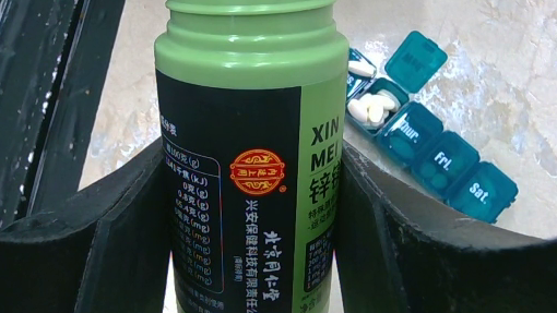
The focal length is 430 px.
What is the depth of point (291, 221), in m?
0.103
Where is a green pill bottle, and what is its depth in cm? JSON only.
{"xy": [249, 76], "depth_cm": 8.9}
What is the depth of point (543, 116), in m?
0.299
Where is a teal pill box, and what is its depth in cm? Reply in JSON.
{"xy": [424, 131], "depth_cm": 28.1}
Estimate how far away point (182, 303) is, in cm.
12.1
